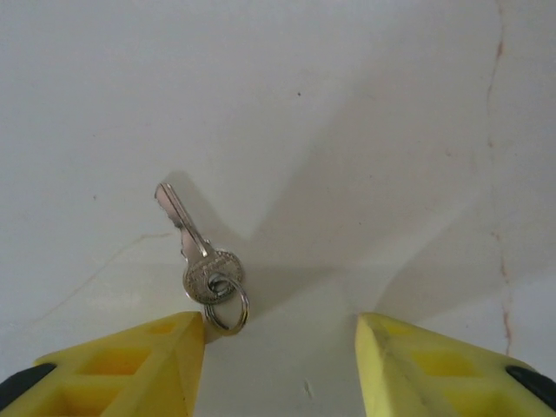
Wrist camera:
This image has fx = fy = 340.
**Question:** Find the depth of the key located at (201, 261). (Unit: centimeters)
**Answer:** The camera is 9.1 cm from the key located at (201, 261).

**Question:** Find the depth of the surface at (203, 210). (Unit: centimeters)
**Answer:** I'd estimate 8.9 cm.

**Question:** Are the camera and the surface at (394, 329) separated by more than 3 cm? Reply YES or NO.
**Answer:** YES

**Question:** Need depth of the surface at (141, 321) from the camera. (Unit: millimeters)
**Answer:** 94 mm, roughly.

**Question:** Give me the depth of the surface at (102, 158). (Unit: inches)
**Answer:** I'd say 3.4 in.

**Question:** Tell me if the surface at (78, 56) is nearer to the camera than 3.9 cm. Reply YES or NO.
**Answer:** NO

